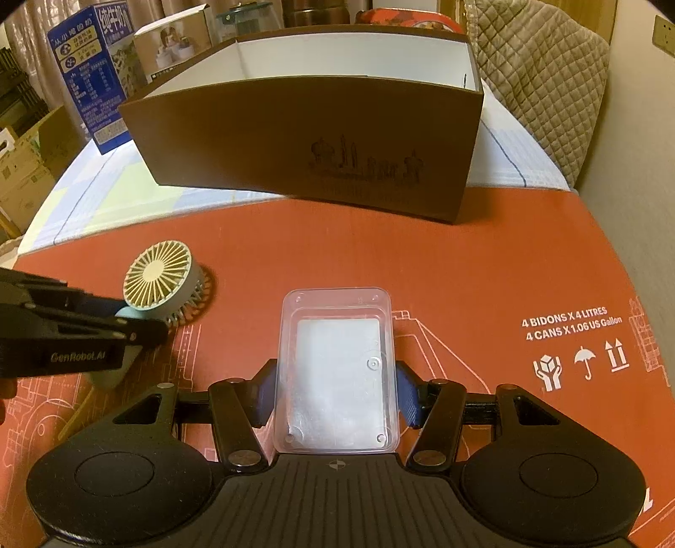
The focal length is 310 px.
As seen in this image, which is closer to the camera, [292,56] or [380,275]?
[380,275]

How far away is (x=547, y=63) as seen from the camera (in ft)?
1.39

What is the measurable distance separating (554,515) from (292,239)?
248 mm

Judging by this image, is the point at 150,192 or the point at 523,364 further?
the point at 150,192

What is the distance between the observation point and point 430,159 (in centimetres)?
20.5

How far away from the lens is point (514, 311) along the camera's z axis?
201 millimetres

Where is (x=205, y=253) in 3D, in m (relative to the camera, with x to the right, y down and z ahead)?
(-0.114, -0.034, 0.258)

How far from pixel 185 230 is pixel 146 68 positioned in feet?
1.29

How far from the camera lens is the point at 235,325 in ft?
0.71

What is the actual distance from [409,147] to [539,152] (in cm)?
24.3

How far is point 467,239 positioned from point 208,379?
224 millimetres

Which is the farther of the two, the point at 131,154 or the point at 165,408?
the point at 131,154

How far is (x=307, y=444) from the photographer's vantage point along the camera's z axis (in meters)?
0.12

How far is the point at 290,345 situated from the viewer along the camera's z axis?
146mm

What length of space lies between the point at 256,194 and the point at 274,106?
104 mm

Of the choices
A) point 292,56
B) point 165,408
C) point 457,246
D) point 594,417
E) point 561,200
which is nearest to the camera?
point 165,408

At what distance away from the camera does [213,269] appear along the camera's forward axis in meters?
0.25

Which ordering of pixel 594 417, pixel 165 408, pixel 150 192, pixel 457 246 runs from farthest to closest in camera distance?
1. pixel 150 192
2. pixel 457 246
3. pixel 594 417
4. pixel 165 408

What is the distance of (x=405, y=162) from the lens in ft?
0.70

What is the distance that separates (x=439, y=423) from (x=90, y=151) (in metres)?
0.71

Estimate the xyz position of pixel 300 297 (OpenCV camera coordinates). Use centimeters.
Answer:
(-1.8, 0.3, 15.7)

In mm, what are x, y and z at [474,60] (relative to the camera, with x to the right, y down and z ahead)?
(130, -217, 215)

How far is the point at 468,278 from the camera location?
221 millimetres
